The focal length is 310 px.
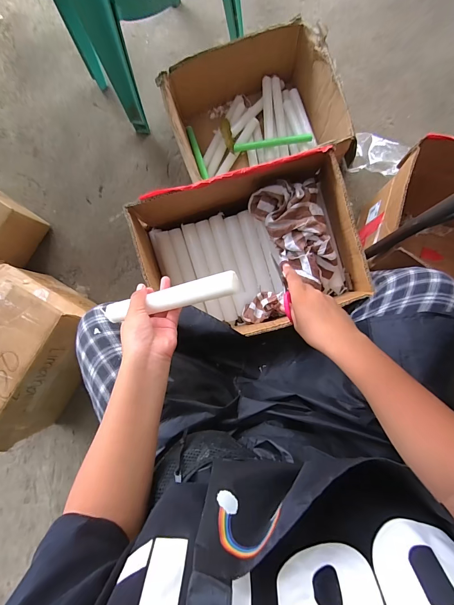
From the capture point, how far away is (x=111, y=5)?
665 mm

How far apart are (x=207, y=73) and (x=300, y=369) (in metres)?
0.901

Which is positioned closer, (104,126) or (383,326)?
(383,326)

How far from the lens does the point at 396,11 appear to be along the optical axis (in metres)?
1.040

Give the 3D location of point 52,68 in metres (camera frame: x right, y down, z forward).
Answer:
(-0.627, -0.842, 1.099)

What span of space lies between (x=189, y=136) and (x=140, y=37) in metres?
0.429

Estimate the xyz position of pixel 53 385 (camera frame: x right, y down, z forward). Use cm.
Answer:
(-47.0, 22.6, 82.9)

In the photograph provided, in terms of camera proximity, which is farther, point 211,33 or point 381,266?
point 211,33

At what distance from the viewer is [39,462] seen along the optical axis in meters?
0.999

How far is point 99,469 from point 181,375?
0.541 feet

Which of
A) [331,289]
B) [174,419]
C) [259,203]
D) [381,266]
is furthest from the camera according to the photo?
[381,266]

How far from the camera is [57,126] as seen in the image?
42.95 inches

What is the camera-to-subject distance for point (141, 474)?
0.336 m

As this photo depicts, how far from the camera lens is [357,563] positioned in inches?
8.17

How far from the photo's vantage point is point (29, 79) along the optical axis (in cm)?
111.3

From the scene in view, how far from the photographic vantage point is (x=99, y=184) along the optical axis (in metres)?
1.062

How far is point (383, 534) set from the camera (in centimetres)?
21.5

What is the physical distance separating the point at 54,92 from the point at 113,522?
136.1cm

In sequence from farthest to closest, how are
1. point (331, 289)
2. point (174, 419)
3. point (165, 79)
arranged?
point (165, 79) > point (331, 289) > point (174, 419)

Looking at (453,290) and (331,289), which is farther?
(331,289)

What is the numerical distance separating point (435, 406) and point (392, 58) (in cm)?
119.5

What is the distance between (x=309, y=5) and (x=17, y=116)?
110.7cm

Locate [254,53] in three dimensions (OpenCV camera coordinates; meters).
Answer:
(0.081, -0.729, 0.894)
